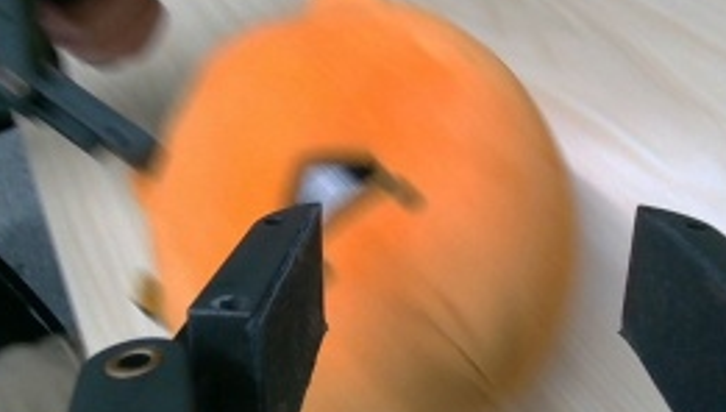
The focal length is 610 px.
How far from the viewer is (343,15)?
176mm

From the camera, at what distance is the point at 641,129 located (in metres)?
0.233

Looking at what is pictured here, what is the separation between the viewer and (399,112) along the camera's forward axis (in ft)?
0.515

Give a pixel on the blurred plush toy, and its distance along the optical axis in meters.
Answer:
(385, 232), 0.148 meters

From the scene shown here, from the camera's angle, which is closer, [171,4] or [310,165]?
[310,165]

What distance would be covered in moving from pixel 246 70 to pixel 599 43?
6.81 inches

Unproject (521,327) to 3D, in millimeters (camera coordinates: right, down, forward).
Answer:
(38, 29, 142)

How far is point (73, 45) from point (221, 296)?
0.732 ft

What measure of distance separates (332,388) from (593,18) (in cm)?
21.9

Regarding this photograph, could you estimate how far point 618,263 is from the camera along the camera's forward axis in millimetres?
205

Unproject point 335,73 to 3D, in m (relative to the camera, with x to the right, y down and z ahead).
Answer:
(-0.007, -0.036, 0.165)

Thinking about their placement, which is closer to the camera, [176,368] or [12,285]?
[176,368]

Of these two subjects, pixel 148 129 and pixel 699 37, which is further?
pixel 148 129

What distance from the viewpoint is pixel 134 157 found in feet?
0.606

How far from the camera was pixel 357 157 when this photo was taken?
6.13 inches

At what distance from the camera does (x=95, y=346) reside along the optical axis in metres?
0.262

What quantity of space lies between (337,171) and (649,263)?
0.084 metres

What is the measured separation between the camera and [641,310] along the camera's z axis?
0.319 ft
